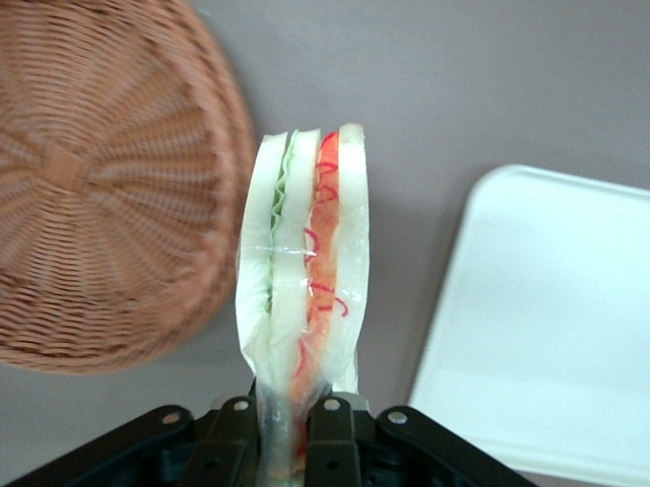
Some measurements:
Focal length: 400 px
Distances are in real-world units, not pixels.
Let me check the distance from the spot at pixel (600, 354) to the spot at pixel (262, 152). 33.8 cm
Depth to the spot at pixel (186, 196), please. 29.1 cm
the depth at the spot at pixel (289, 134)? 29.2 cm
